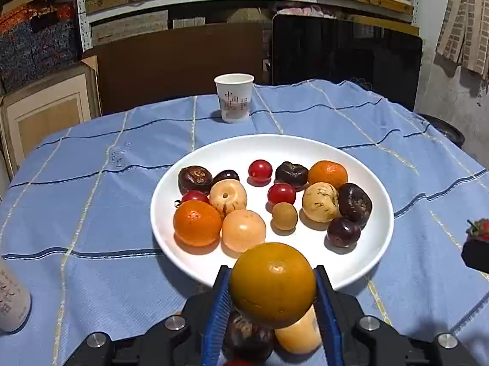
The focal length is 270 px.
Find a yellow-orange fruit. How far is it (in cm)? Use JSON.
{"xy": [273, 284], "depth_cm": 9.5}
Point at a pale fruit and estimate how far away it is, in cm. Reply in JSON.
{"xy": [301, 336], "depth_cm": 17.1}
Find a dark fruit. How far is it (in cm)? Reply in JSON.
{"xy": [247, 336], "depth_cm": 17.8}
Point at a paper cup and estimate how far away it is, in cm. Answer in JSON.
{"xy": [234, 96], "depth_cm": 44.3}
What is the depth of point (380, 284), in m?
0.237
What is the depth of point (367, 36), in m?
1.152
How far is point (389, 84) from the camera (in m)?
1.377
